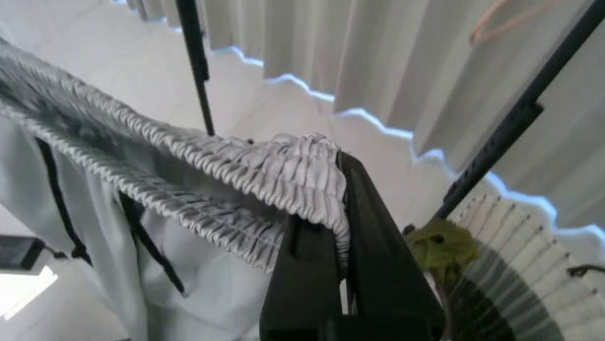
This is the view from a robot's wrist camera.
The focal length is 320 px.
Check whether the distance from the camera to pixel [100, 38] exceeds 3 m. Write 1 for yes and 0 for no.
0
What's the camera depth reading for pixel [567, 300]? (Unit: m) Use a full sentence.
Along the camera's viewing axis, pixel [567, 300] is 0.65 m out.
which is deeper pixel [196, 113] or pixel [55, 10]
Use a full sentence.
Between pixel [55, 10] and pixel [196, 113], the one that lies farther from the camera is pixel [55, 10].
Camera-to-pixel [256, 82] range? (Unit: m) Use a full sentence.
In camera coordinates, pixel [256, 82] has a depth of 1.62 m.
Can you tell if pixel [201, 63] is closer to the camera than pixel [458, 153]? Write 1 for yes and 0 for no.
1
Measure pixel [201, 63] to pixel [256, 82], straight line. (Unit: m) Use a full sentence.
In the real scene, pixel [201, 63] and pixel [256, 82] are separated by 0.78 m, point to point.
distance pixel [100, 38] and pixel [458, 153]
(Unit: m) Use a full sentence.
In the real scene, pixel [100, 38] and pixel [458, 153] are separated by 1.92 m, point to point.
